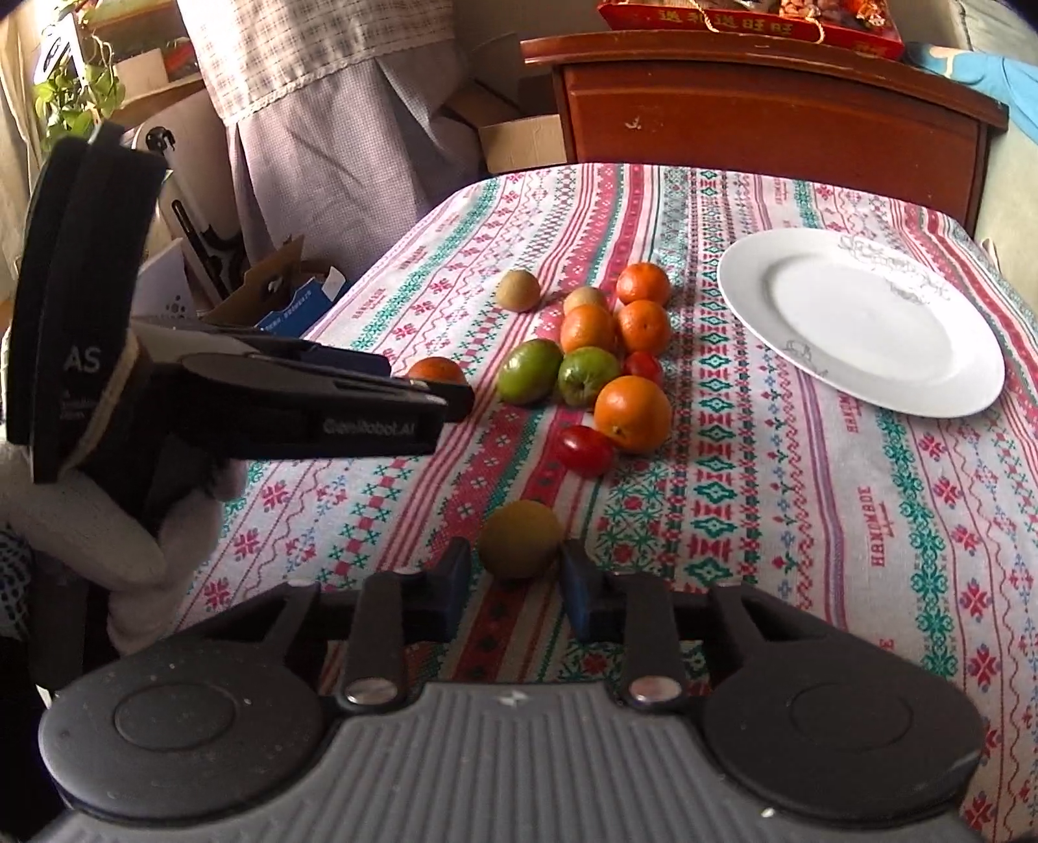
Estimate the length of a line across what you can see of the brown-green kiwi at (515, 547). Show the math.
Physical size: about 2.7 cm
Endpoints: (499, 580), (538, 502)
Size in pixels = sqrt((538 - 499)^2 + (580 - 502)^2) = 87 px
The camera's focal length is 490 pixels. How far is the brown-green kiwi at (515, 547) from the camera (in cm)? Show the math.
Distance = focal length * physical size / size in pixels = 490 * 2.7 / 87 = 15.2 cm
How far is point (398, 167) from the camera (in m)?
0.531
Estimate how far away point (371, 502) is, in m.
0.207
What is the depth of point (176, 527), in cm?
12.1
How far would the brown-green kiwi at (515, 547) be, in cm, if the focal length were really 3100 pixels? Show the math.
Distance = focal length * physical size / size in pixels = 3100 * 2.7 / 87 = 96.2 cm
